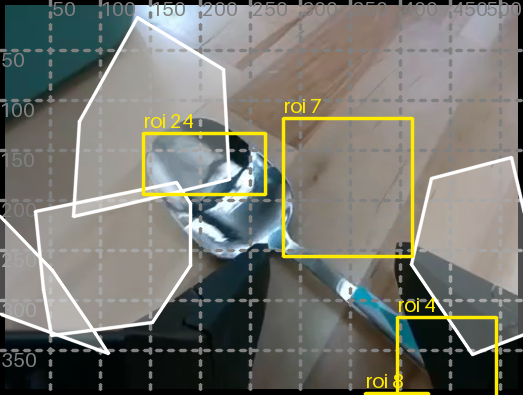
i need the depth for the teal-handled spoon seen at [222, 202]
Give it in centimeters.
10.4 cm
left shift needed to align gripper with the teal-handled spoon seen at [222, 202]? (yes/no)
yes
